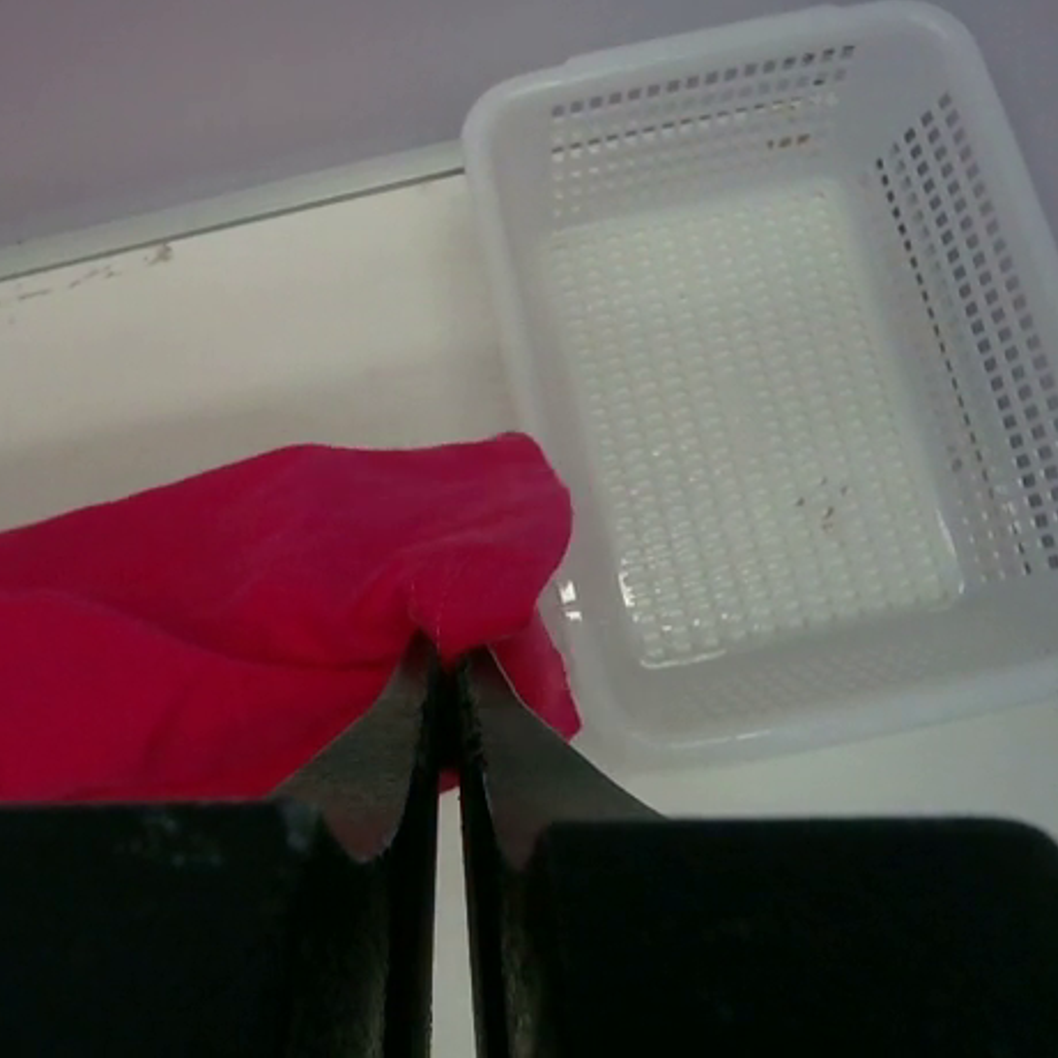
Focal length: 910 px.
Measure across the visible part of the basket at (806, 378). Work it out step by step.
Actual size: about 35.4 cm
Opposite edges: (743, 23), (891, 727)
Size in the image = sqrt((891 - 743)^2 + (727 - 23)^2) = 719 px
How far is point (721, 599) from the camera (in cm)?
50.6
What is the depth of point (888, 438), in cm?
51.7
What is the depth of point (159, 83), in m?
0.48
